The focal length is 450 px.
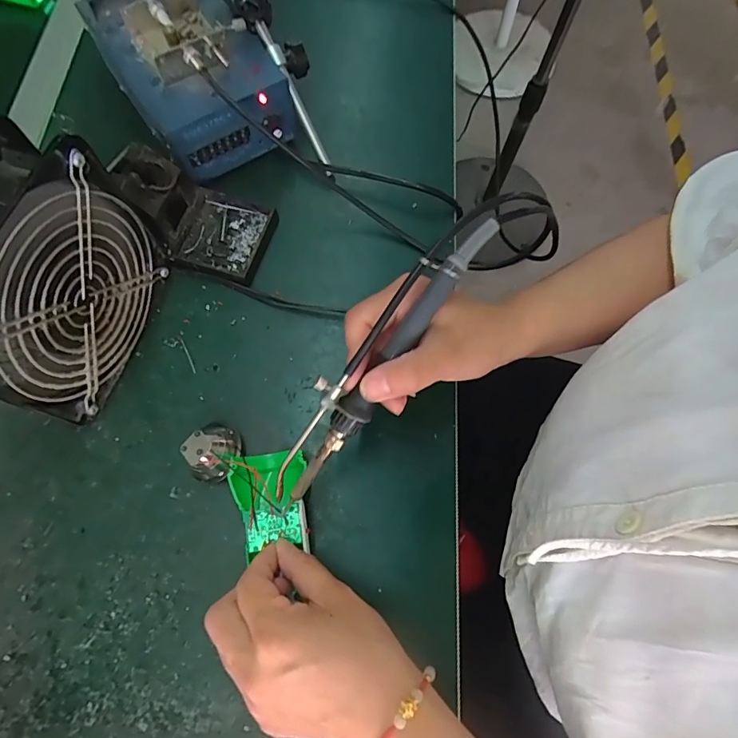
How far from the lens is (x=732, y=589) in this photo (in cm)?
16.8

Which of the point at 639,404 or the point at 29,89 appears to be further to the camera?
the point at 29,89

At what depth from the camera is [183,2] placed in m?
0.337

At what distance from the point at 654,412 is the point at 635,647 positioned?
4.17 inches

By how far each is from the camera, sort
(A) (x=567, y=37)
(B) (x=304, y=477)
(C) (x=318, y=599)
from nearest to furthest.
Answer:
(C) (x=318, y=599), (B) (x=304, y=477), (A) (x=567, y=37)

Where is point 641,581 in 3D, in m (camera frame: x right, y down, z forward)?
(0.119, 0.093, 0.198)

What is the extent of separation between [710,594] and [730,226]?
210 mm

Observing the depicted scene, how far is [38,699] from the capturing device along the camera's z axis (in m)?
0.279

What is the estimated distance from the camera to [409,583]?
311mm

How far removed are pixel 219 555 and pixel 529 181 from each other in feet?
3.924

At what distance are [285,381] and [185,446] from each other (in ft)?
0.283

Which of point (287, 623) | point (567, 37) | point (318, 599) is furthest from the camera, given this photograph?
point (567, 37)

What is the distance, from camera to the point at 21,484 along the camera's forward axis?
1.040 ft

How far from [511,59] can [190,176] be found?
96.4 centimetres

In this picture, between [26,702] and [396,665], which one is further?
[26,702]

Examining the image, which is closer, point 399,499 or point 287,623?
point 287,623

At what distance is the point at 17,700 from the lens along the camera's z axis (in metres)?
0.278

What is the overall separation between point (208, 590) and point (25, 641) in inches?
4.49

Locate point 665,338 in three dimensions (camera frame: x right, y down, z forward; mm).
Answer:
(164, -17, 250)

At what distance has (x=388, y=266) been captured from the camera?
1.324 ft

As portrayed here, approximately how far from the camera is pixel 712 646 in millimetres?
167

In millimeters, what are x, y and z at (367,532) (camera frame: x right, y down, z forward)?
(-1, 117, 324)

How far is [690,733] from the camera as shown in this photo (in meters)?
0.172
